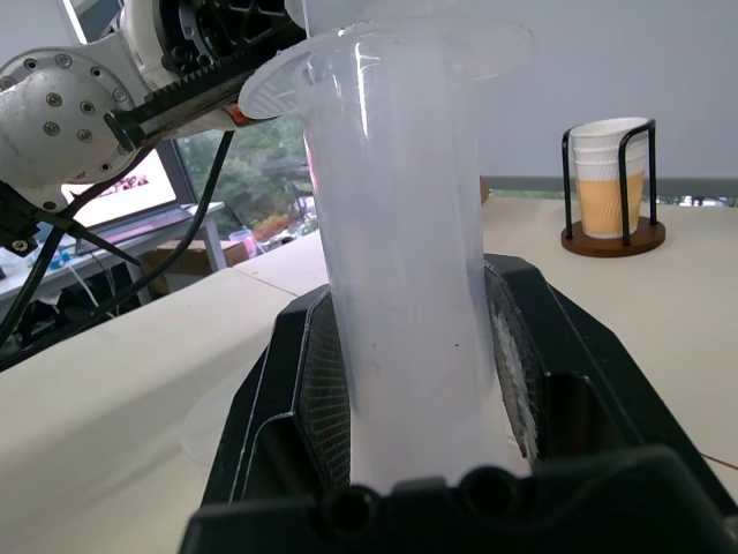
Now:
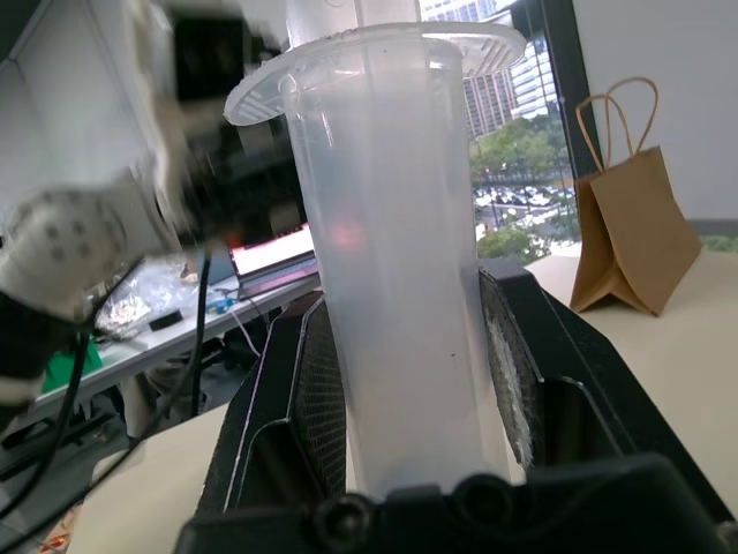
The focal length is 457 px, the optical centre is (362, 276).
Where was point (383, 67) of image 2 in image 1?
moved
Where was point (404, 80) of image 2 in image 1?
moved
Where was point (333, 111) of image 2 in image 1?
moved
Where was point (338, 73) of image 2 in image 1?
moved
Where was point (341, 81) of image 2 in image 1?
moved
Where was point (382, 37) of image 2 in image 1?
moved
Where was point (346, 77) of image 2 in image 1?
moved
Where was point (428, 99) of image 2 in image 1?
moved
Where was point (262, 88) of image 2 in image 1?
on the gripper
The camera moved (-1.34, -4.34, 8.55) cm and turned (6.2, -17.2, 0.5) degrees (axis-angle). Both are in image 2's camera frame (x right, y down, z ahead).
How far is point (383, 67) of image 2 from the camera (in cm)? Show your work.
Same point in image 1: it moved, so can't triangulate
Estimated depth ≈ 7.6 cm
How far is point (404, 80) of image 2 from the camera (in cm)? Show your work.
Same point in image 1: it moved, so can't triangulate
Estimated depth ≈ 7.7 cm
